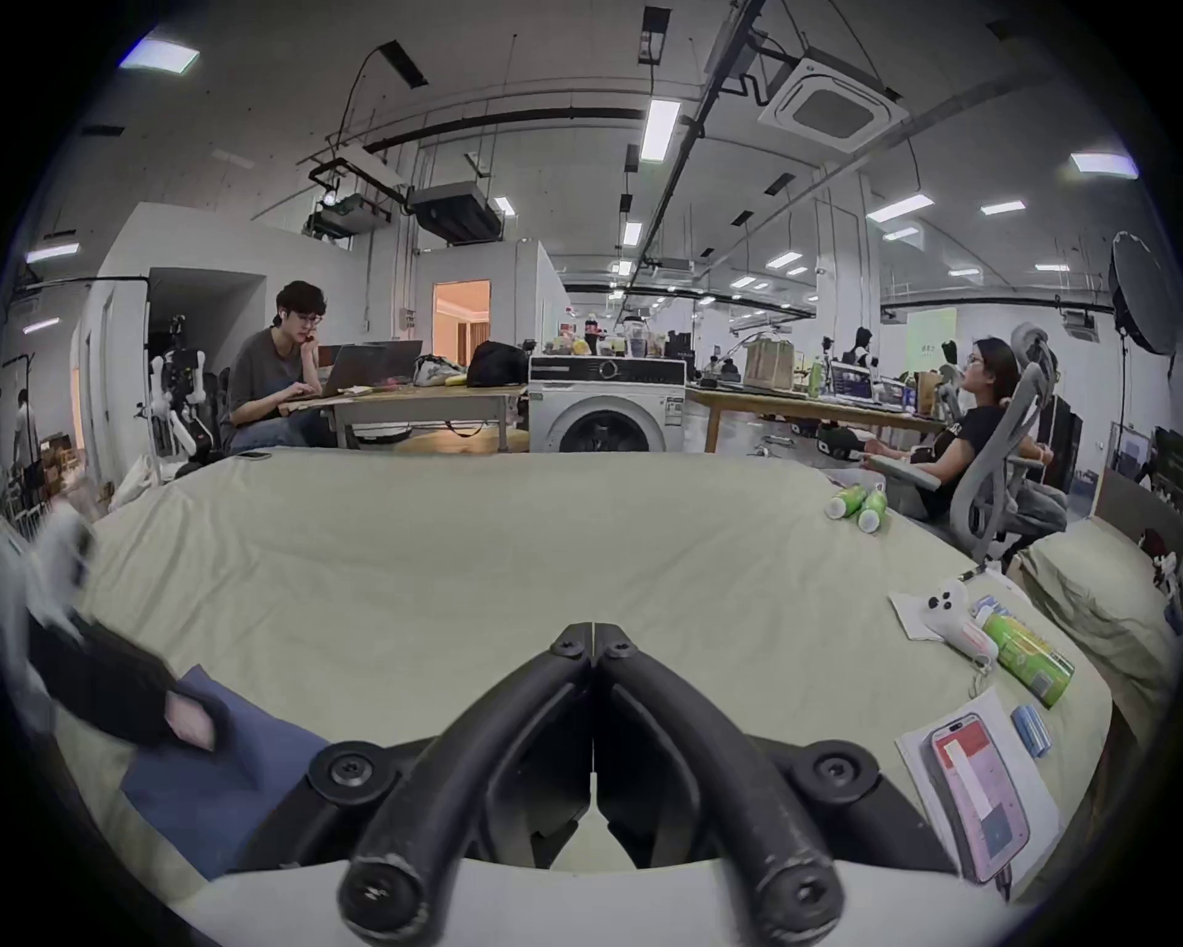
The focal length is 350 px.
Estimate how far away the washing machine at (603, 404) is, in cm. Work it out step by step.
Actual size ≈ 57.8 cm
Edges: (529, 404), (682, 404)
Apparent size = 682 - 529 = 153 px
Depth = focal length * actual size / apparent size = 350 * 57.8 / 153 = 132.2 cm
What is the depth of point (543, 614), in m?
0.332
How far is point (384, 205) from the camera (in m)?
3.996
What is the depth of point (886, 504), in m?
0.551
